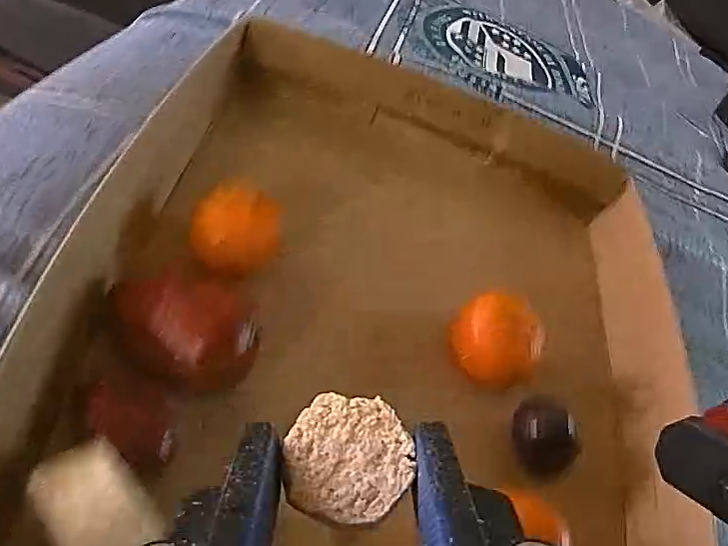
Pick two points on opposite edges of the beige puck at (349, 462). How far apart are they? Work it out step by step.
Physical size ≈ 2.6 cm
Opposite edges: (349, 396), (349, 528)
Apparent size = 528 − 396 = 132 px
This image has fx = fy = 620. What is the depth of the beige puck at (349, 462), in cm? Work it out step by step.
Depth = focal length × physical size ÷ apparent size = 620 × 2.6 ÷ 132 = 12.2 cm
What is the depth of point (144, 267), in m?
0.197
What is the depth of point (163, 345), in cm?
15.8
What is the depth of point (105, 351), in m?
0.168
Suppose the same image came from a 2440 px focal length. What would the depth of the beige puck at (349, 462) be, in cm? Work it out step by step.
Depth = focal length × physical size ÷ apparent size = 2440 × 2.6 ÷ 132 = 48.1 cm
